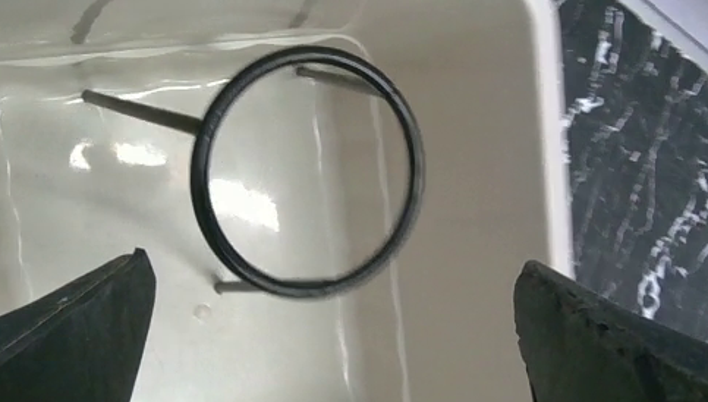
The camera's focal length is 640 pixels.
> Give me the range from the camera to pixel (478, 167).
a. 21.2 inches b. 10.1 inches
b.
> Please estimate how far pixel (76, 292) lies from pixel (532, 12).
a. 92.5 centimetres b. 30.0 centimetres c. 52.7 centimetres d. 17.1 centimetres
d.
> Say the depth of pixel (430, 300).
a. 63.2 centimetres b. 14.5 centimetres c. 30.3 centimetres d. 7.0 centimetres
c.
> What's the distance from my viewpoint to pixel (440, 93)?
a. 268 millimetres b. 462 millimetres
a.
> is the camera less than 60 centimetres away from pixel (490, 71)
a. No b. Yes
b.
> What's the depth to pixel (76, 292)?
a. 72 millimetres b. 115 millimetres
b.
